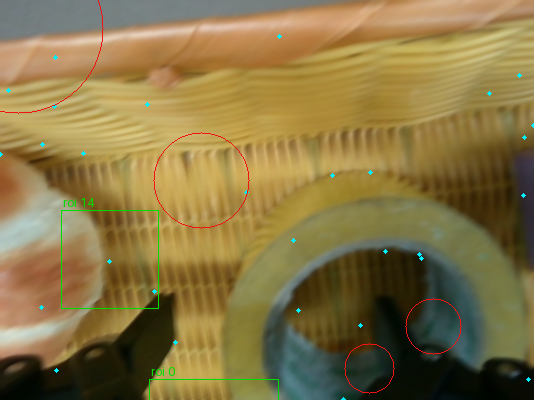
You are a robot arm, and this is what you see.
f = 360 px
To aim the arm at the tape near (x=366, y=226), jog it three centimetres to the right and five centimetres up.
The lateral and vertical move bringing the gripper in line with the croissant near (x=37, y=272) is eight centimetres to the left and three centimetres up.
